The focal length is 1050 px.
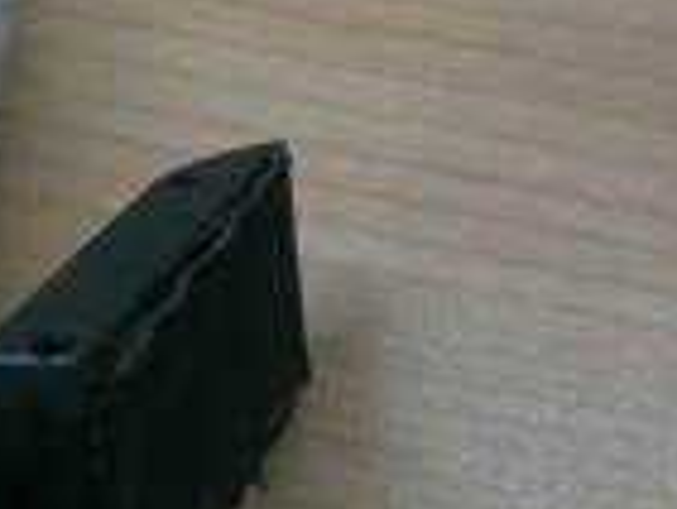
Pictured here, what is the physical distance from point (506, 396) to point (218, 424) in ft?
0.119

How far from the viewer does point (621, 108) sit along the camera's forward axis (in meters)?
0.116

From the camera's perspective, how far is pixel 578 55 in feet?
0.391

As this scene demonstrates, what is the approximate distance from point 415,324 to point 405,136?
22mm

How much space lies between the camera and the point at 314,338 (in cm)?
11.5

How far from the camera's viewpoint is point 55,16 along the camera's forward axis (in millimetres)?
134

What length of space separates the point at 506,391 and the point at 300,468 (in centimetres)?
2.2

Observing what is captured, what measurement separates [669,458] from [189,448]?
4.9 cm

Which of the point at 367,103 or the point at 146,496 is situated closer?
the point at 146,496

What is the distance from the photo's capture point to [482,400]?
108 mm

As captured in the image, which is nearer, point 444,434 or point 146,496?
point 146,496

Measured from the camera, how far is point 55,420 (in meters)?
0.067

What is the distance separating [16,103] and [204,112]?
0.073ft

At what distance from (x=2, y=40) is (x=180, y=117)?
0.025 m

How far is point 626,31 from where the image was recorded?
0.119 m

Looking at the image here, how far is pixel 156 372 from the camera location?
72 millimetres

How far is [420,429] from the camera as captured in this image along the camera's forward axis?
108 mm

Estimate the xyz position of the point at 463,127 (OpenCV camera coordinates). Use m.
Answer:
(0.014, -0.015, 0.120)

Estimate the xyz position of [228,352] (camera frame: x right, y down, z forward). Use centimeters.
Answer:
(-0.7, 0.7, 8.1)

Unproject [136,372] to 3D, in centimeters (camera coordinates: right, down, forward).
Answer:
(-1.2, 0.7, 7.0)
